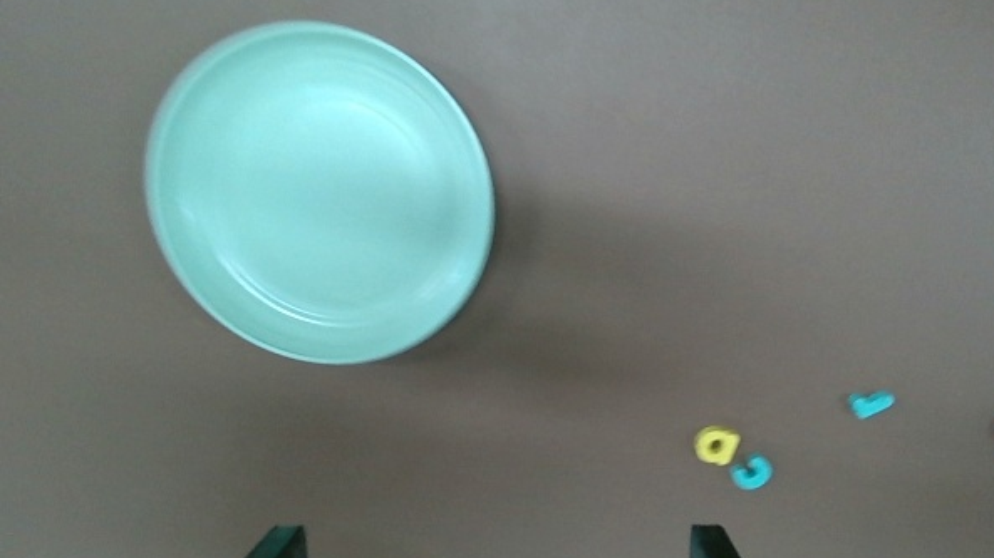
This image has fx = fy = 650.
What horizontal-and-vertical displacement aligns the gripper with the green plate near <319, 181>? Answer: left by 0.125m and up by 0.110m
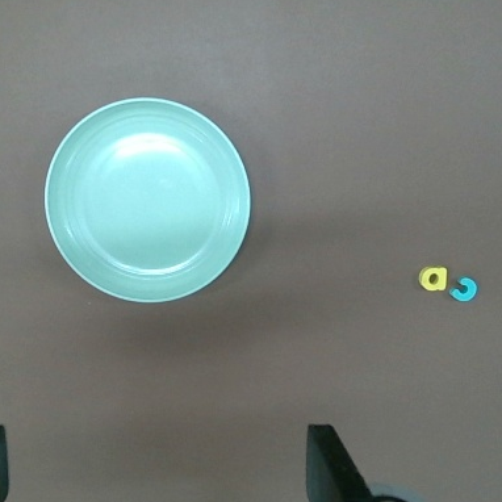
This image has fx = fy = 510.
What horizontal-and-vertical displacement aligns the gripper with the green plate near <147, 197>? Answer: left by 0.033m and up by 0.077m
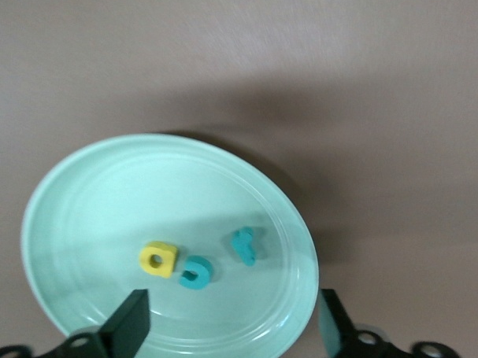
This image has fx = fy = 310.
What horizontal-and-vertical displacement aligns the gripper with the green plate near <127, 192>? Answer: left by 0.076m and up by 0.051m
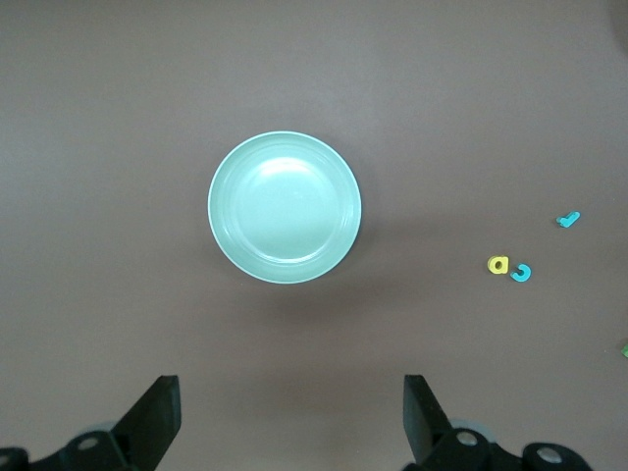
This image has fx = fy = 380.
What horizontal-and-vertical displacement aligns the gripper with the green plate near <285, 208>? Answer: left by 0.033m and up by 0.073m
